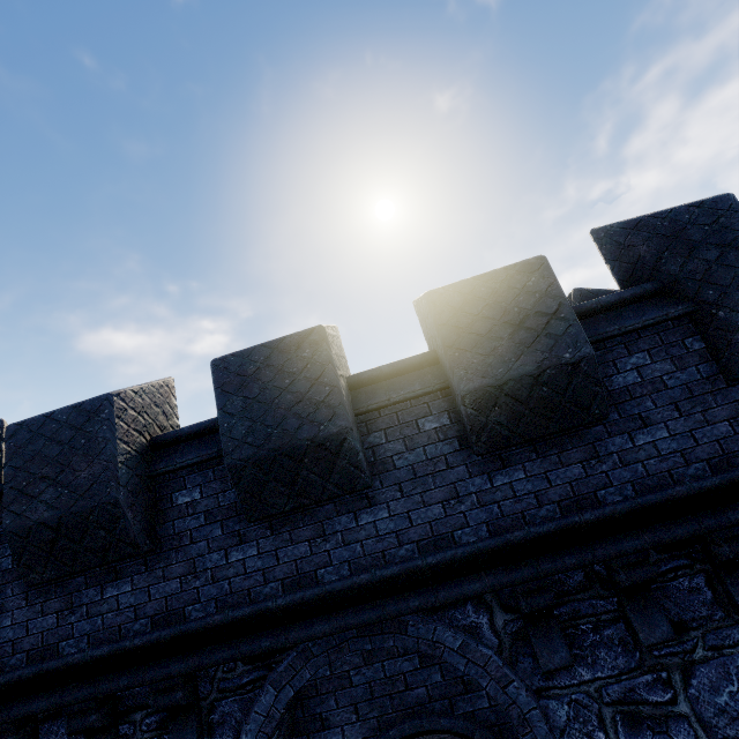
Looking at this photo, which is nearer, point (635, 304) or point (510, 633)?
point (510, 633)

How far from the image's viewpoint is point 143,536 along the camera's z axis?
4.03 meters

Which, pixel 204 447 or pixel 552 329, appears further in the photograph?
pixel 204 447

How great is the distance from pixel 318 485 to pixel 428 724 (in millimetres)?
3482

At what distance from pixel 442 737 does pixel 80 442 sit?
10.1 m

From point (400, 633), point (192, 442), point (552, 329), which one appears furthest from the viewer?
point (192, 442)

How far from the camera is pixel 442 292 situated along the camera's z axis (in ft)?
13.1

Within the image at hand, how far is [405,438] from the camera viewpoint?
4117mm

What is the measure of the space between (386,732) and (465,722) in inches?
39.3

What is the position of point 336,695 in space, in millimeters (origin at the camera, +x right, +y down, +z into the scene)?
(-432, 4283, 4852)

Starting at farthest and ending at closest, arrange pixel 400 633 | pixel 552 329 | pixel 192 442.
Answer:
pixel 192 442
pixel 400 633
pixel 552 329

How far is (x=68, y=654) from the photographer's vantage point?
3.98 metres

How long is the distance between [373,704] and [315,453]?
3.67 meters

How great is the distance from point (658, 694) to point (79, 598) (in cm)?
614

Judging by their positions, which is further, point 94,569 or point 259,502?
point 94,569

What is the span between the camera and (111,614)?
4.06 meters

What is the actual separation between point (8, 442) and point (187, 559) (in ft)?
8.05

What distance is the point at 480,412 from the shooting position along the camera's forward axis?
369cm

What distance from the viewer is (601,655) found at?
375 centimetres

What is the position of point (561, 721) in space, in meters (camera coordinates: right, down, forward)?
(1.90, 3.48, 3.65)

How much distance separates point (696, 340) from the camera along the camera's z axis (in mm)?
3961

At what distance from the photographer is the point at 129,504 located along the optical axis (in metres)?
3.98

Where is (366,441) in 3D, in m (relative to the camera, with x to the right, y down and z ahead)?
(-0.03, 0.81, 4.17)
